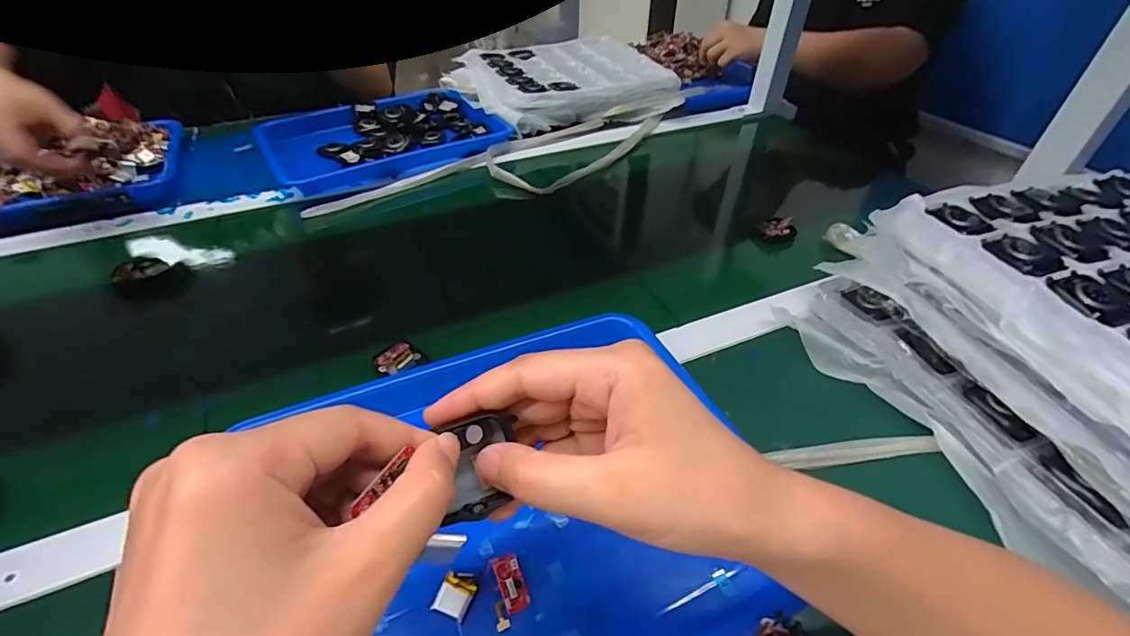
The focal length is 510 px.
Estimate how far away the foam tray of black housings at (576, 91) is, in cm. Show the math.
Opposite edges: (465, 94), (672, 71)
Actual span ≈ 35.5 cm
Span in the image = √((672 - 465)² + (94 - 71)²) = 208 px
Distance = focal length · actual span / span in the image = 510 · 35.5 / 208 = 87.0 cm
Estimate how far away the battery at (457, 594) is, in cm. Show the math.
Opposite edges: (469, 574), (449, 617)
Actual span ≈ 2.7 cm
Span in the image = √((469 - 449)² + (617 - 574)²) = 47 px
Distance = focal length · actual span / span in the image = 510 · 2.7 / 47 = 29.3 cm
